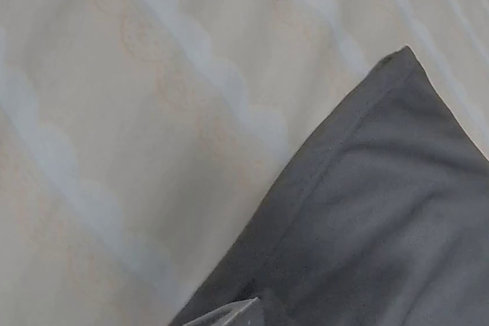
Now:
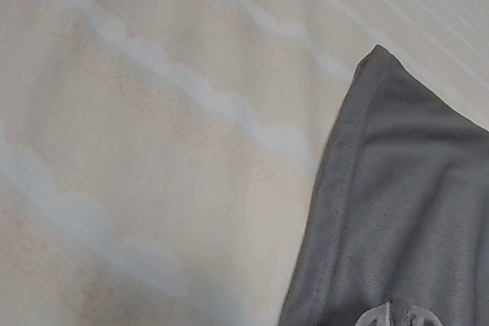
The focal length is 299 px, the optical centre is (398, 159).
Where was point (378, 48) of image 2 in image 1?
[405, 50]
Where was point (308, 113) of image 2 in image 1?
[302, 100]
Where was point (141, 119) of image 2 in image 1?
[131, 67]
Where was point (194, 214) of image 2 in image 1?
[150, 176]
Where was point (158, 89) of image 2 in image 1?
[157, 39]
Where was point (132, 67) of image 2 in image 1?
[140, 9]
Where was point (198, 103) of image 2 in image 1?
[191, 63]
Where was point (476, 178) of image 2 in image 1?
[457, 216]
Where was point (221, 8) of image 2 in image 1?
out of view
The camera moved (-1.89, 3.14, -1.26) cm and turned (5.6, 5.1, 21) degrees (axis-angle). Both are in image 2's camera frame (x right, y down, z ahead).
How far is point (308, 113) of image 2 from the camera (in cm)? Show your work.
Match in image 1: (302, 100)
Lens distortion: small
With the camera's turn undone = (302, 100) rotated by (-5.6, -5.1, -21) degrees = (263, 172)
Shift in y = 172 - 113 = 59 px
Pixels from centre = 172 - 159 = 13 px
Depth = (focal length * move down - pixels from centre * move ahead) / shift = (299 * 3.14 - 13 * (-1.26)) / 59 = (938.86 - (-16.38)) / 59 = 955.24 / 59 = 16.2 cm
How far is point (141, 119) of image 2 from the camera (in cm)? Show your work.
Match in image 1: (131, 67)
Lens distortion: too large to triangulate
Depth ~ 10.1 cm
